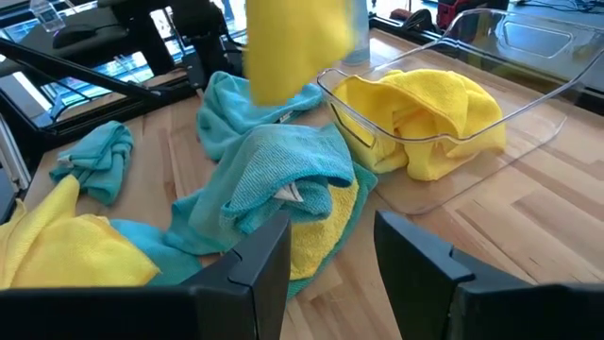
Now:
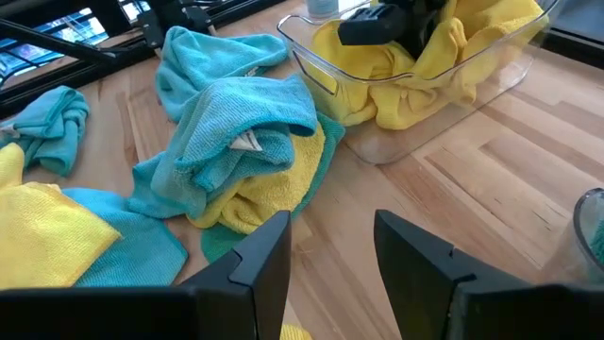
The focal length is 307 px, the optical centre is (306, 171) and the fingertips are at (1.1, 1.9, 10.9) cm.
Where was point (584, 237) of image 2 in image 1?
out of view
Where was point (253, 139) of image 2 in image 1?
[295, 190]
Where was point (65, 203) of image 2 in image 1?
[114, 236]
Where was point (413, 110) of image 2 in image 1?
[444, 162]
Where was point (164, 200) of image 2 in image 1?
[202, 239]
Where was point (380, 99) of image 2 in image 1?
[411, 149]
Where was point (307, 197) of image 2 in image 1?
[339, 244]
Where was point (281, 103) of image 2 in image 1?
[321, 155]
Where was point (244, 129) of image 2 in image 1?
[288, 181]
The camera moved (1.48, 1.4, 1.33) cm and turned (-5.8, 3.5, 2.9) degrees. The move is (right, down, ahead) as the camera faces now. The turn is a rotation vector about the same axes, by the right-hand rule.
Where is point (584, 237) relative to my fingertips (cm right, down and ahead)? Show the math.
Same point in image 1: out of view, so can't triangulate
Depth ≈ 18.0 cm
Right of the camera ≈ 16.5 cm
Down from the camera ≈ 3.9 cm
From the fingertips = (right, down, depth) - fingertips = (16.5, 3.9, 18.0) - (1.1, 1.9, 10.9) = (15.4, 2.0, 7.1) cm
Between the fingers? no
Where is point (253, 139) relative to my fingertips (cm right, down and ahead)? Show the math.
Same point in image 1: (295, 190)
Lens distortion: small
With the camera's turn undone = (295, 190) rotated by (5.8, -3.5, -2.9) degrees = (276, 160)
Disparity in x = 276 - 253 = 23 px
Pixels from centre = 276 - 306 = -30 px
Depth = (focal length × move right - pixels from centre × move ahead) / disparity = (307 × 1.48 - (-30) × 1.33) / 23 = (454.36 - (-39.9)) / 23 = 494.26 / 23 = 21.5 cm
Right of the camera = (x - centre x) × depth / focal length = (253 - 306) × 21.5 / 307 = -3.7 cm
Down from the camera = (y - centre y) × depth / focal length = (139 - 171) × 21.5 / 307 = -2.2 cm
From the fingertips = (right, down, depth) - fingertips = (-3.7, -2.2, 21.5) - (1.1, 1.9, 10.9) = (-4.8, -4.1, 10.6) cm
Between the fingers? no
